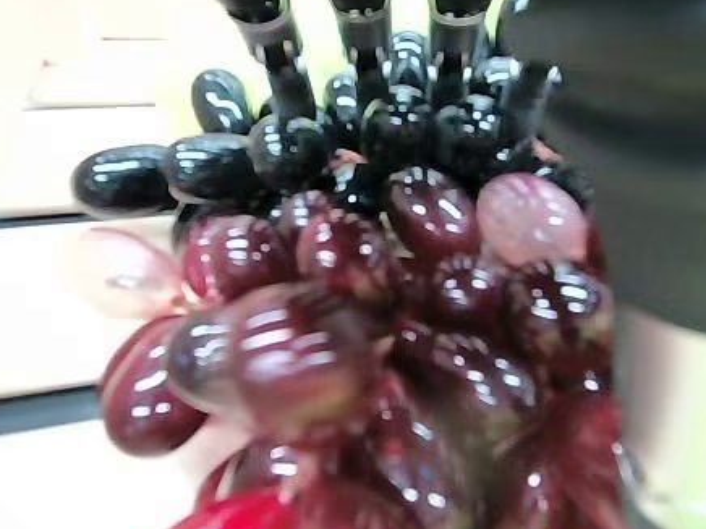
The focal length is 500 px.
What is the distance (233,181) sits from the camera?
14.8cm

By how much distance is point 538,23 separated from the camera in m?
0.058

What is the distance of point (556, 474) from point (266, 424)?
0.174 ft

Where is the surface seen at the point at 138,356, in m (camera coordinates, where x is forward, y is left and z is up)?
(0.114, 0.045, -0.020)

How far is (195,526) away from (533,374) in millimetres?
67

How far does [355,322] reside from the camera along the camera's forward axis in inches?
3.70

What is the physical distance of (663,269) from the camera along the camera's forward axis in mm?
56

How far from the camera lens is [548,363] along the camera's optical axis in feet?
0.328

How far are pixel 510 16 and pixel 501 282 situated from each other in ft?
0.201

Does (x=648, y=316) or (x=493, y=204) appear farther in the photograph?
(x=493, y=204)

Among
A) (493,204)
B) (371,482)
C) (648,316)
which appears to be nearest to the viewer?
(648,316)

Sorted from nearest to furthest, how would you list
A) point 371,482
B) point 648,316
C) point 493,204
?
point 648,316 → point 371,482 → point 493,204

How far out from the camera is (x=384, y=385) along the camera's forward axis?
0.093m

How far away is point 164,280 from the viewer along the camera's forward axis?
0.452ft

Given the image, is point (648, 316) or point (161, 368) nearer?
point (648, 316)

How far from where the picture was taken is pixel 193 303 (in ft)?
0.442

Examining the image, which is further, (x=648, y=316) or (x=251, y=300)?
(x=251, y=300)

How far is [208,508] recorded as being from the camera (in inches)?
3.50

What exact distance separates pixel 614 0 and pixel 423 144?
0.313 feet

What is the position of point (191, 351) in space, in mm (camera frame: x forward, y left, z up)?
(94, 28, -16)

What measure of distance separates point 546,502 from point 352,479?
0.117ft

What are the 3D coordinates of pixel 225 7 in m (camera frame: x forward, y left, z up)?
(0.110, 0.025, 0.051)
